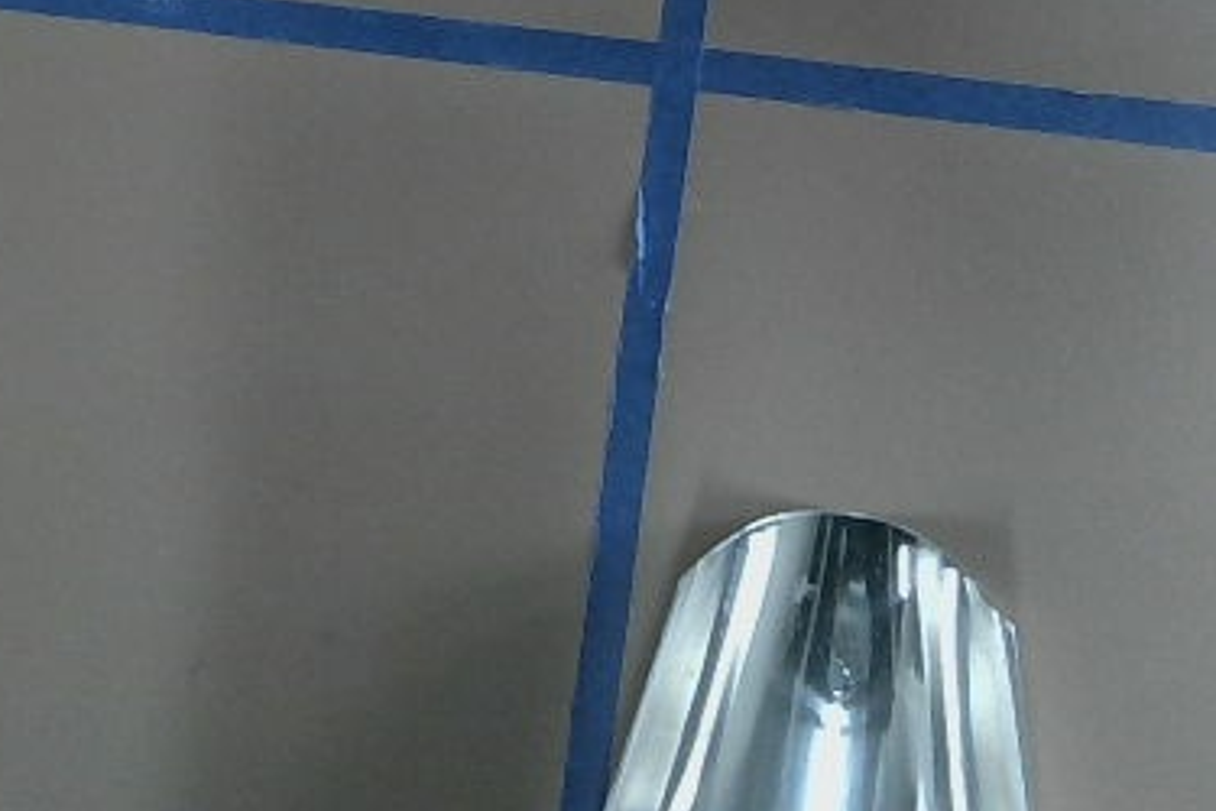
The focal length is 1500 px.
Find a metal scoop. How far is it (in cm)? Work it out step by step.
Position in the image: (841, 757)
Endpoints: (627, 739), (1023, 739)
Size in pixels = 1023 − 627 = 396 px
True size ≈ 8.3 cm
Distance from the camera = focal length × true size / size in pixels = 1500 × 8.3 / 396 = 31.4 cm
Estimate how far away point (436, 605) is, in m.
0.339
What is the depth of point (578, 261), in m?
0.338
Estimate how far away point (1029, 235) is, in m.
0.330
